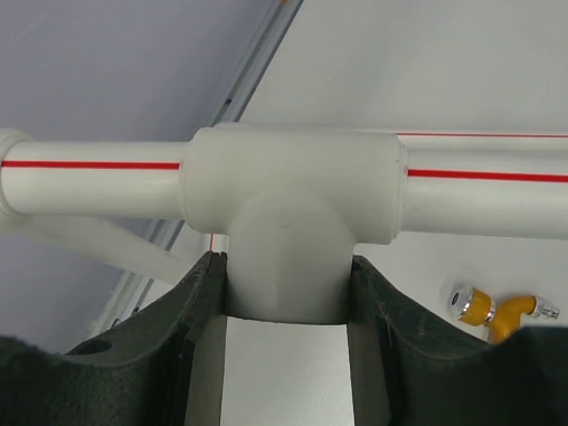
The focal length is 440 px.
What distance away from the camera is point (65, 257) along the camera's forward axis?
46.2cm

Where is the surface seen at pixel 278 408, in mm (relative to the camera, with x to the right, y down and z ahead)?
(-5, 209, 469)

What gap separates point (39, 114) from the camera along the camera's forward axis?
36.2 cm

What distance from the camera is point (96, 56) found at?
391mm

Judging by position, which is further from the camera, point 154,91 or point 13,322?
point 154,91

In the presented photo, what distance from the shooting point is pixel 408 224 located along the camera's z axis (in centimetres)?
11.8

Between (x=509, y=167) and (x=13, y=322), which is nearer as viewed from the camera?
(x=509, y=167)

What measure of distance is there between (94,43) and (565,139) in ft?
1.684

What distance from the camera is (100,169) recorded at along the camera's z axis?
125 millimetres

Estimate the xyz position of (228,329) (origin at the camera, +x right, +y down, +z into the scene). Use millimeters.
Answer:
(-62, 131, 497)

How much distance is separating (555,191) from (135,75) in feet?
1.395

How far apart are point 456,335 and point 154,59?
0.458m

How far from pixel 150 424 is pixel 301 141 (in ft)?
0.246

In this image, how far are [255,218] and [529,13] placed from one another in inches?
24.09

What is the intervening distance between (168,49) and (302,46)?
0.628 ft

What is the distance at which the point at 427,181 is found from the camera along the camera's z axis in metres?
0.113

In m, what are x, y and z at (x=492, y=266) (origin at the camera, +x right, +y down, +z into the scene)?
(0.232, 0.060, 0.480)

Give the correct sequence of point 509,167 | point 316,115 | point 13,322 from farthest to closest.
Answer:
point 316,115 > point 13,322 > point 509,167

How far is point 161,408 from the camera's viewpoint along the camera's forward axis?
0.243 feet

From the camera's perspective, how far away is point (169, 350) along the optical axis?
78 millimetres

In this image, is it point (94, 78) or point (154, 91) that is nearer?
point (94, 78)

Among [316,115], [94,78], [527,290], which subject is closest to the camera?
[94,78]

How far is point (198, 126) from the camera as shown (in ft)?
1.955
